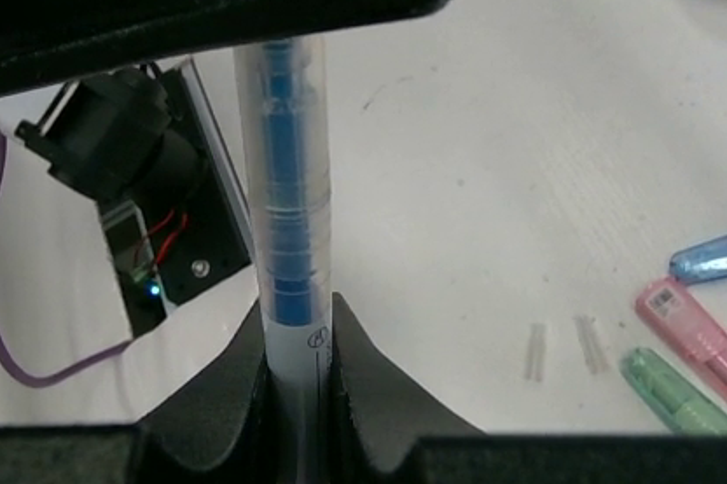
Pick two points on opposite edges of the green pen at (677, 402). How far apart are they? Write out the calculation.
Actual span ≈ 2.4 cm
Endpoints: (662, 420), (691, 387)
Apparent span = sqrt((691 - 662)^2 + (420 - 387)^2) = 44 px
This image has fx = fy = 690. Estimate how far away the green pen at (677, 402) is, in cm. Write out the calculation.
Distance from the camera = focal length * actual span / apparent span = 690 * 2.4 / 44 = 37.6 cm
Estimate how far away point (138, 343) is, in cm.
52.3
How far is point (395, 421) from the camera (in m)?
0.078
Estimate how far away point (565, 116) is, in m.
0.453
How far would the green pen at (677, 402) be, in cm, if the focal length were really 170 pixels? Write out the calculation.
Distance from the camera = focal length * actual span / apparent span = 170 * 2.4 / 44 = 9.3 cm
